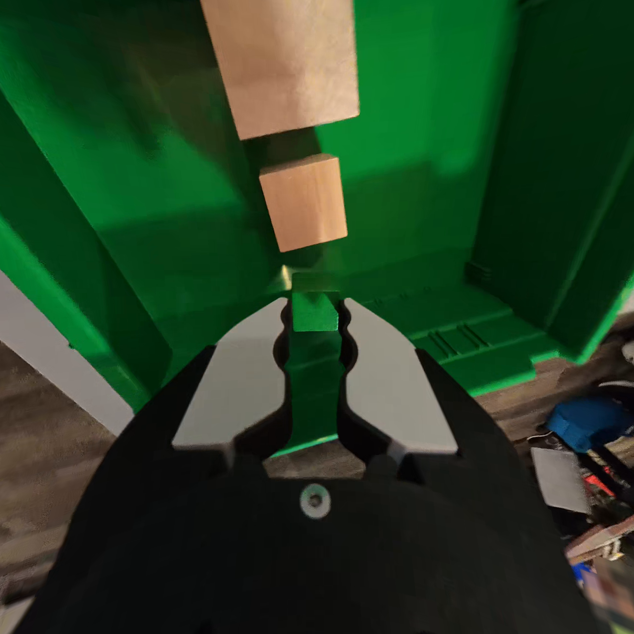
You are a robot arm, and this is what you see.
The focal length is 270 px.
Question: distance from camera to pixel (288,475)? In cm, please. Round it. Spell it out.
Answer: One hundred seventy-eight centimetres

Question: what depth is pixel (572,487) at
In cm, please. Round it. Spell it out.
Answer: Two hundred nine centimetres

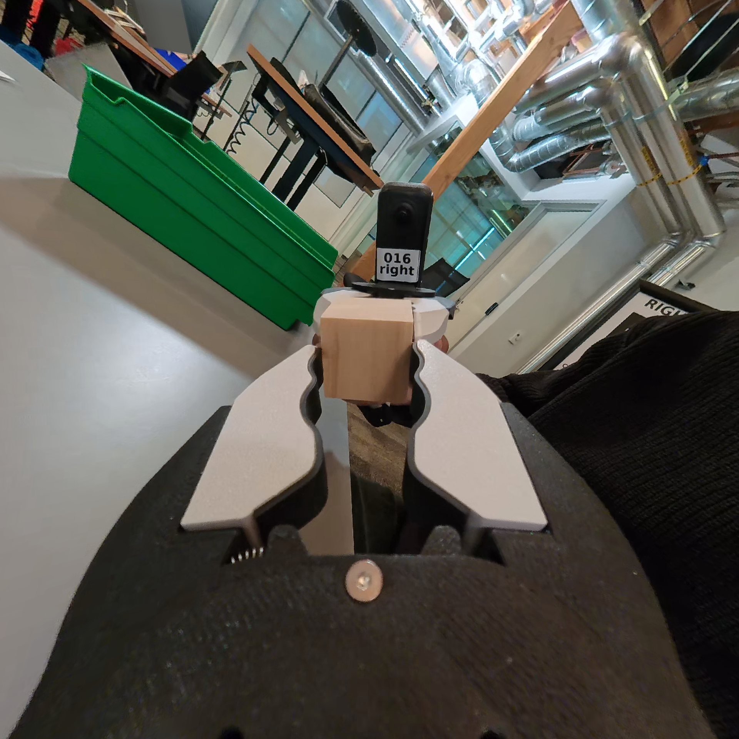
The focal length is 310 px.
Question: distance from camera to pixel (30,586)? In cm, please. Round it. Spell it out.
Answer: Eleven centimetres

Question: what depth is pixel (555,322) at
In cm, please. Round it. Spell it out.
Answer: Three hundred six centimetres

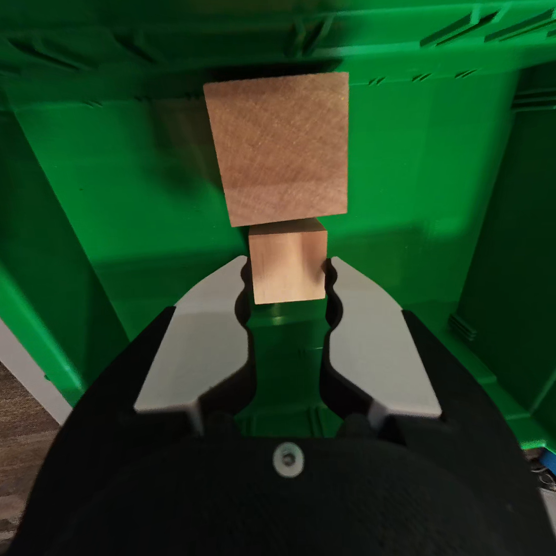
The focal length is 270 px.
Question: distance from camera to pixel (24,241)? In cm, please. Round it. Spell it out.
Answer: Thirteen centimetres

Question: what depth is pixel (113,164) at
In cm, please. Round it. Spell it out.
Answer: Fifteen centimetres

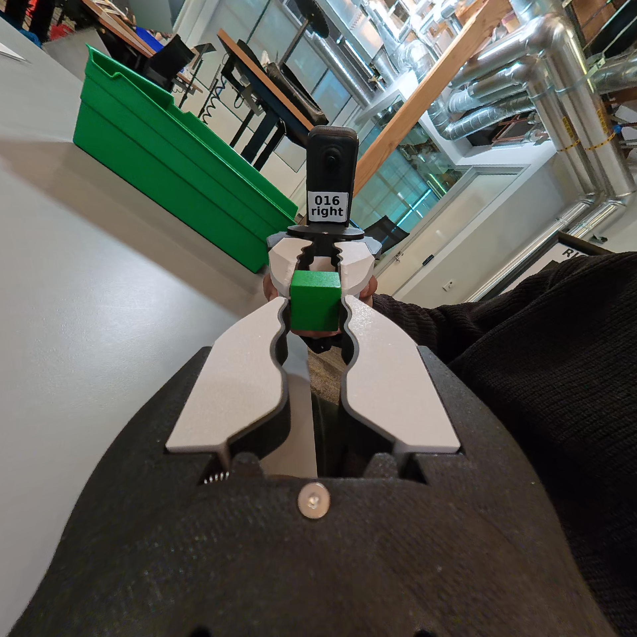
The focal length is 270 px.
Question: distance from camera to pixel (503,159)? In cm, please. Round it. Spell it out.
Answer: Three hundred eleven centimetres

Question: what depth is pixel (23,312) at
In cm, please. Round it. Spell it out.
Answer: Fifteen centimetres

